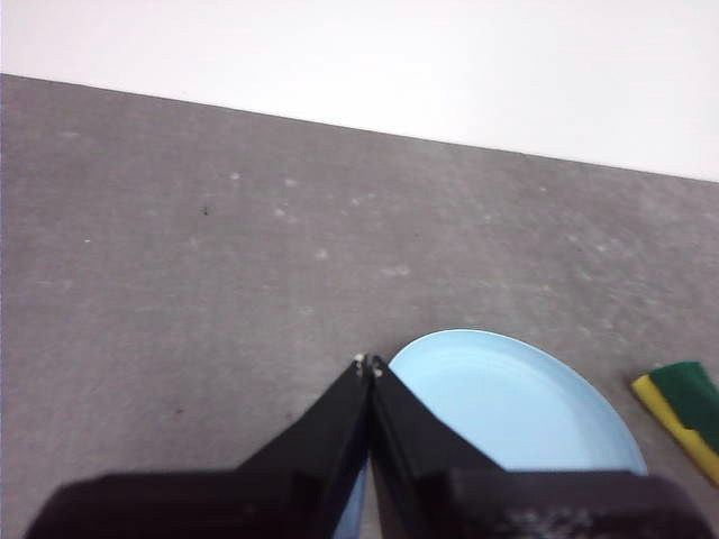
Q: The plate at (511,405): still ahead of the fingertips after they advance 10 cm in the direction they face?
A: Yes
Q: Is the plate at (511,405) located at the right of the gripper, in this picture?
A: Yes
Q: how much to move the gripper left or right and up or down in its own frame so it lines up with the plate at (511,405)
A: 11.7 cm right, then 17.7 cm down
